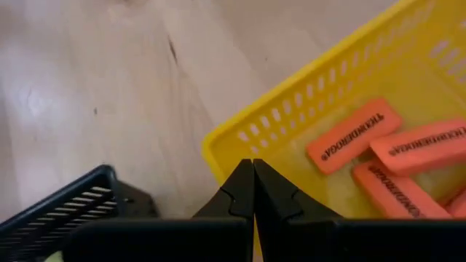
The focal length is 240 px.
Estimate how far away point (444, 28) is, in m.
0.135
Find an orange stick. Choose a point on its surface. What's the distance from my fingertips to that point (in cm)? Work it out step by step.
Where the fingertips would meet: pixel (255, 170), depth ≈ 10.9 cm
Orange stick: pixel (374, 121), depth ≈ 13.9 cm
Forward = object depth − fingertip depth = 13.9 − 10.9 = 3.0 cm
Right of the fingertips ≈ 7.4 cm
Down from the fingertips ≈ -2.4 cm
Distance = √(forward² + right² + down²) = √(3.0² + 7.4² + (-2.4)²) = 8.3 cm
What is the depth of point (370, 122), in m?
0.139
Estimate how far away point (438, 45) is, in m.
0.141
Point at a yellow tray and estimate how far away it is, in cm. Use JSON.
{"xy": [397, 62], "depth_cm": 14.4}
